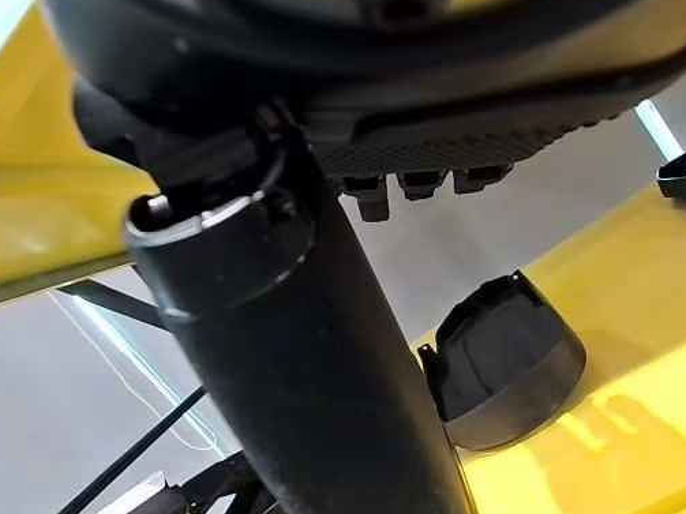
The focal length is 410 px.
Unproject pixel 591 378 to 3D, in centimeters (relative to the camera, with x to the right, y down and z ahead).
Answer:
(16.5, 8.1, 25.6)

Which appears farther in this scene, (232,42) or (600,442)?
(600,442)

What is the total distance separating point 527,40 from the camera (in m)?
0.05

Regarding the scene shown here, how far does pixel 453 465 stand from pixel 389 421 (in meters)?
0.02

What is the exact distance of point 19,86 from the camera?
0.695 feet

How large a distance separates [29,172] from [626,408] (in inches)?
14.68

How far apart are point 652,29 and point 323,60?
1.53 inches

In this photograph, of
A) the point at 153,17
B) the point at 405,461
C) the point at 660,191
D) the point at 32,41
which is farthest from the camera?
the point at 660,191

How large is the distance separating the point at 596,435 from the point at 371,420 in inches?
8.48

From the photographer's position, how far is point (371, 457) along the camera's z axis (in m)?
0.07

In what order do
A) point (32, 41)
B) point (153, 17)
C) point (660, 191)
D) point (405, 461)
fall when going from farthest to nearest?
point (660, 191) → point (32, 41) → point (405, 461) → point (153, 17)

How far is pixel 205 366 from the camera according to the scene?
6.3 cm

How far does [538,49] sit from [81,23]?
0.174 ft

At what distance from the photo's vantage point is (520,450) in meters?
0.25

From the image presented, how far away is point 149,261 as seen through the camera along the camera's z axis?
0.06 meters

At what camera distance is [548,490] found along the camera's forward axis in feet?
0.68

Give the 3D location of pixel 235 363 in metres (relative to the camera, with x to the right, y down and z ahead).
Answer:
(-0.016, 0.016, 0.062)

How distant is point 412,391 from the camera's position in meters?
0.07

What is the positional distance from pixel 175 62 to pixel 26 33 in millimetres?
204

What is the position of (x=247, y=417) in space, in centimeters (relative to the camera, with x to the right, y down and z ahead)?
(-1.5, 2.5, 6.4)

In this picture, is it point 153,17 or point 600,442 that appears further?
point 600,442

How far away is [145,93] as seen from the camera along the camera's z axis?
0.183ft
